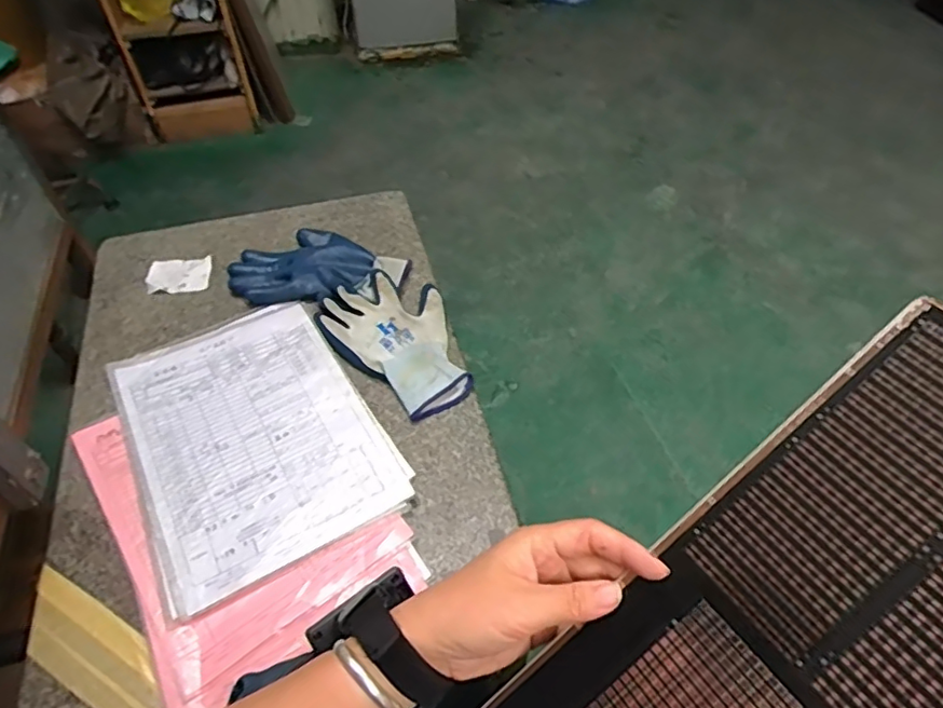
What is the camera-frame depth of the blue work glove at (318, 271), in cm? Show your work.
Edge pixels: (227, 274), (410, 263)
Actual span across the view ~ 23.1 cm
Apparent span = sqrt((410 - 227)**2 + (274 - 263)**2) = 183 px
Focal length ~ 620 px
Depth = focal length * actual span / apparent span = 620 * 23.1 / 183 = 78.3 cm
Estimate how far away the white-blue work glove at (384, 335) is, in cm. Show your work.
Edge pixels: (374, 270), (439, 413)
Actual span across the view ~ 17.7 cm
Apparent span = sqrt((439 - 374)**2 + (413 - 270)**2) = 157 px
Depth = focal length * actual span / apparent span = 620 * 17.7 / 157 = 69.9 cm
